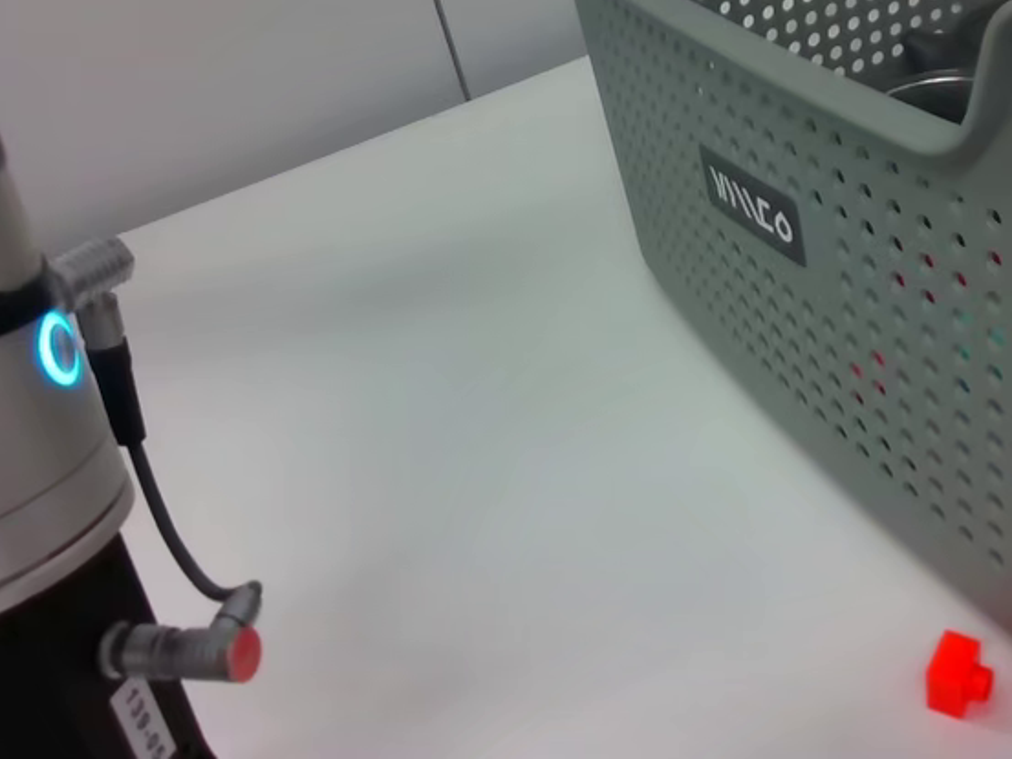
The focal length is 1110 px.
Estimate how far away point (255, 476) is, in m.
0.44
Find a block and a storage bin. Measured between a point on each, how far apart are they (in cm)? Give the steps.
Block: at (956, 673), depth ≈ 28.5 cm
Storage bin: at (879, 286), depth ≈ 27.0 cm
Gap in the image plane ≈ 10.1 cm
Depth gap = 28.5 - 27.0 = 1.5 cm
Straight-line distance = √(gap in the image plane² + depth gap²) = √(10.1² + 1.5²) = 10.2 cm
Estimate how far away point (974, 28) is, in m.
0.49
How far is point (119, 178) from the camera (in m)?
0.66
